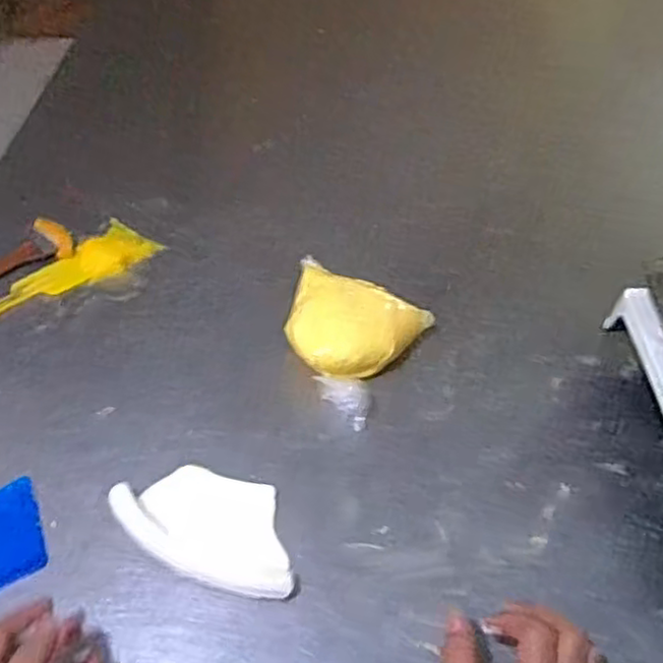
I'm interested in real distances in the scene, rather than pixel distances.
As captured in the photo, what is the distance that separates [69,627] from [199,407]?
236 mm

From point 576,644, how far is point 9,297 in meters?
0.62

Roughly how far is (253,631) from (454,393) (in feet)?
0.94

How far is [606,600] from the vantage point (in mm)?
546

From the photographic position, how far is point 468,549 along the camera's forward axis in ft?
1.84

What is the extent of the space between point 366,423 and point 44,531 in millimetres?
293

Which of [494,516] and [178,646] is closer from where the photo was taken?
[178,646]

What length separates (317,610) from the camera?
0.53 metres

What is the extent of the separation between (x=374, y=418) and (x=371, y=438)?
2.2 centimetres

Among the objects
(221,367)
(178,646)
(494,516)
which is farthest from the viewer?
(221,367)

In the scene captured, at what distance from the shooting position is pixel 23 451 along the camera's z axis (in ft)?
2.03

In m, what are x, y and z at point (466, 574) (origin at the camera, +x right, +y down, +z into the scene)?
(0.099, 0.186, 0.542)

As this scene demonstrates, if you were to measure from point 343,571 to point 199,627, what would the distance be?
0.388 ft

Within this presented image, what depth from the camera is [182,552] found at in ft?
1.84

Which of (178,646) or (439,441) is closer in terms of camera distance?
(178,646)

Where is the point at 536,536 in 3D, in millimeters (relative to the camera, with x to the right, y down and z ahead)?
(159, 166, 580)

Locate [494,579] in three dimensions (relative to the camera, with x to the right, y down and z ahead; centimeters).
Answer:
(12.1, 19.1, 54.8)

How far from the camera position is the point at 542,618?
46.0cm

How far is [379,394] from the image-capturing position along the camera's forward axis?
0.67 m

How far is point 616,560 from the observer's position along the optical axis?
567 mm

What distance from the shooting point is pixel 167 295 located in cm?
74.8

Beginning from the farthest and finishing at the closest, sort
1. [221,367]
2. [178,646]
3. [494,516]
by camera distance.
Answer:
[221,367], [494,516], [178,646]
